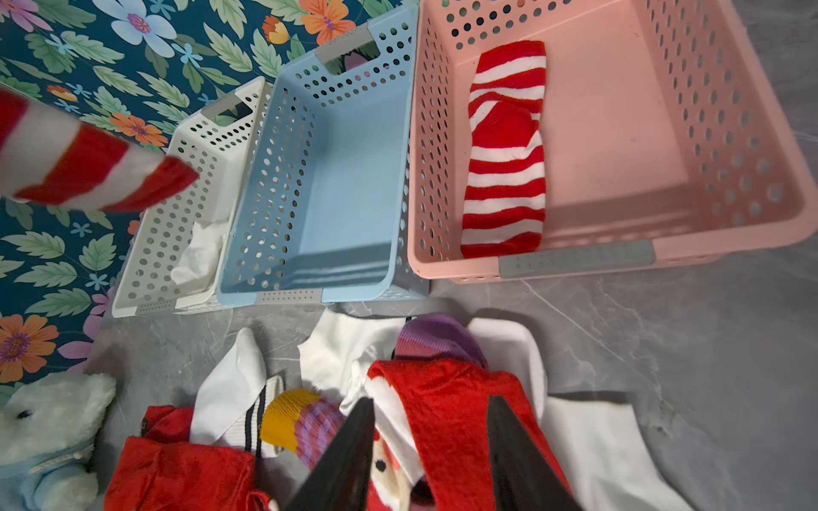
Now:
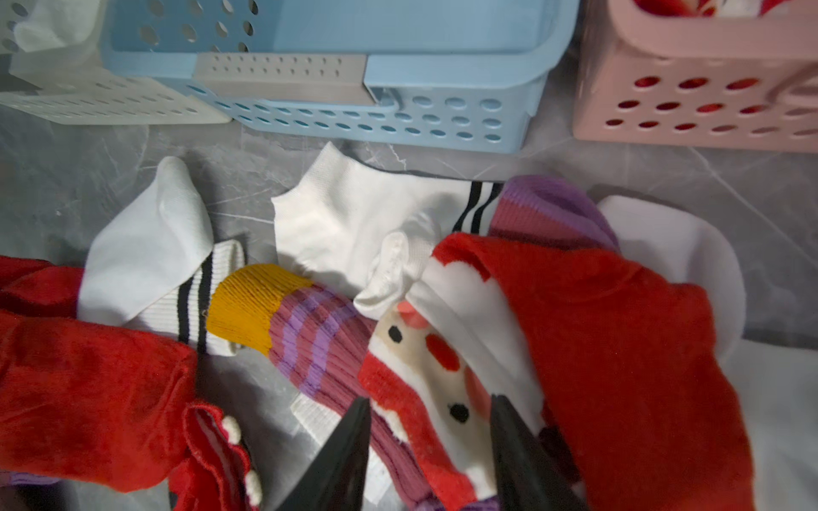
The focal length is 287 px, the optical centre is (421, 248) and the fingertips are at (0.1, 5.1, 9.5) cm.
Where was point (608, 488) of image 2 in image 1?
[449, 505]
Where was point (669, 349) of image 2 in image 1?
[482, 413]
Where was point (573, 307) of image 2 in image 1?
[430, 395]
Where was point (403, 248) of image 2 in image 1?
[361, 369]
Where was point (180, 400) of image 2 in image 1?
[245, 490]
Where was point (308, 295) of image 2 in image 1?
[315, 407]
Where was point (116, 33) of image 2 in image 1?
[223, 284]
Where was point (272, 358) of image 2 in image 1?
[298, 454]
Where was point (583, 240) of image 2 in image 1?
[440, 354]
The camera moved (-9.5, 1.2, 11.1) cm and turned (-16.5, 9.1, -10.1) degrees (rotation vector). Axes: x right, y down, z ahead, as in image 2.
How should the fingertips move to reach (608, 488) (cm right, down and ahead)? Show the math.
Match in image 1: (449, 505)
Lens distortion: small
With the camera's turn undone = (449, 505) rotated by (16.5, -9.1, 10.1) degrees = (371, 383)
Disparity in x = 371 - 608 = -237 px
Pixels from centre = 371 - 421 = -50 px
Depth = (focal length * move right - pixels from centre * move ahead) / disparity = (287 * (-9.5) - (-50) * 11.1) / (-237) = (-2726.5 - (-555)) / (-237) = -2171.5 / (-237) = 9.2 cm
Right of the camera ~ 6.0 cm
Down from the camera ~ 7.2 cm
Offset = (right, down, depth) - fingertips = (6.0, 7.2, 9.2) - (0.1, 5.1, 9.5) = (5.9, 2.1, -0.3) cm
Between the fingers? no
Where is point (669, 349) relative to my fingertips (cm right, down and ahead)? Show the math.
Match in image 1: (482, 413)
Lens distortion: small
With the camera's turn undone = (482, 413) rotated by (16.5, -9.1, 10.1) degrees = (412, 318)
Disparity in x = 412 - 669 = -257 px
Pixels from centre = 412 - 421 = -9 px
Depth = (focal length * move right - pixels from centre * move ahead) / disparity = (287 * (-9.5) - (-9) * 11.1) / (-257) = (-2726.5 - (-99.9)) / (-257) = -2626.6 / (-257) = 10.2 cm
Right of the camera ~ 8.8 cm
Down from the camera ~ 3.4 cm
Offset = (right, down, depth) - fingertips = (8.8, 3.4, 10.2) - (0.1, 5.1, 9.5) = (8.7, -1.7, 0.7) cm
Between the fingers? no
